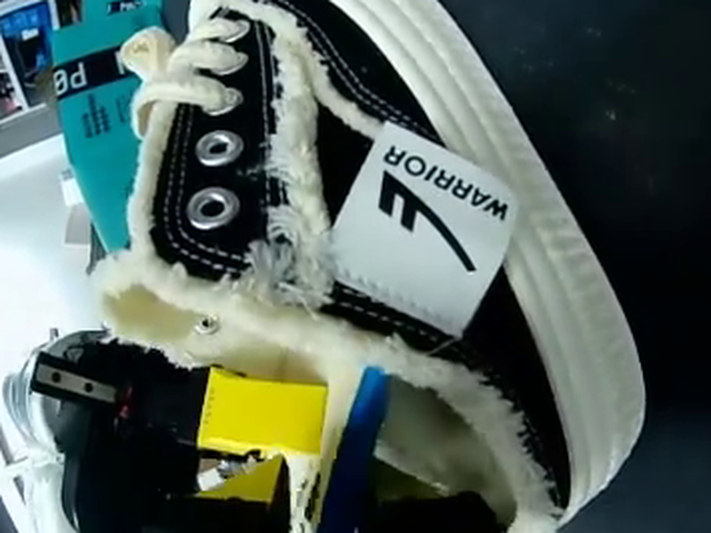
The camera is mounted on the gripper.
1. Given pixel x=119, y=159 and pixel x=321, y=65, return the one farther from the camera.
pixel x=119, y=159
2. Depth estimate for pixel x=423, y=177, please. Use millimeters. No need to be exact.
95 millimetres
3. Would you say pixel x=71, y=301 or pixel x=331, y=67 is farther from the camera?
pixel x=71, y=301
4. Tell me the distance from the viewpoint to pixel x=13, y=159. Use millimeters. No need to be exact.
2096 millimetres
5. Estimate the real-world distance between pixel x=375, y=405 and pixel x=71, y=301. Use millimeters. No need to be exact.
2742 millimetres
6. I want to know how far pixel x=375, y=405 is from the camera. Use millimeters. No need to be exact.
87 millimetres
